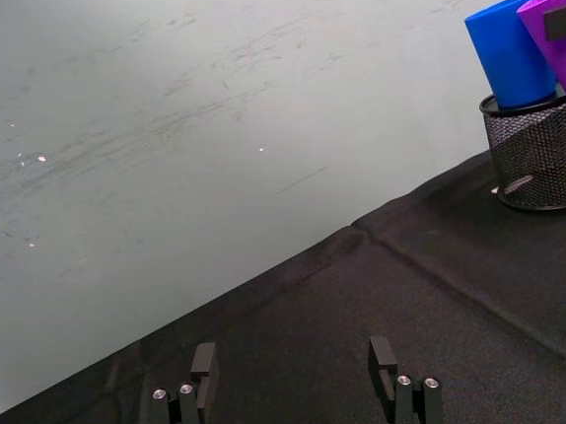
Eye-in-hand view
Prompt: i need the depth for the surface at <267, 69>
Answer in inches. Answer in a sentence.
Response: That's 25.6 inches.

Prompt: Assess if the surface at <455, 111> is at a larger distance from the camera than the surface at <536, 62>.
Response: yes

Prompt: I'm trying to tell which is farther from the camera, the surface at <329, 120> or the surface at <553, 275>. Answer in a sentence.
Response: The more distant is the surface at <329, 120>.

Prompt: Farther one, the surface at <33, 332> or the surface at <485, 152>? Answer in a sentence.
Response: I'd go with the surface at <33, 332>.

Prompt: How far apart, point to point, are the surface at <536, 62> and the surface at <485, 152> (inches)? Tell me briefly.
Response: Somewhere around 7.4 inches.

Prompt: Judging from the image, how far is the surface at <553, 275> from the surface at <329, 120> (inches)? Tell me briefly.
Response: Roughly 19.6 inches.

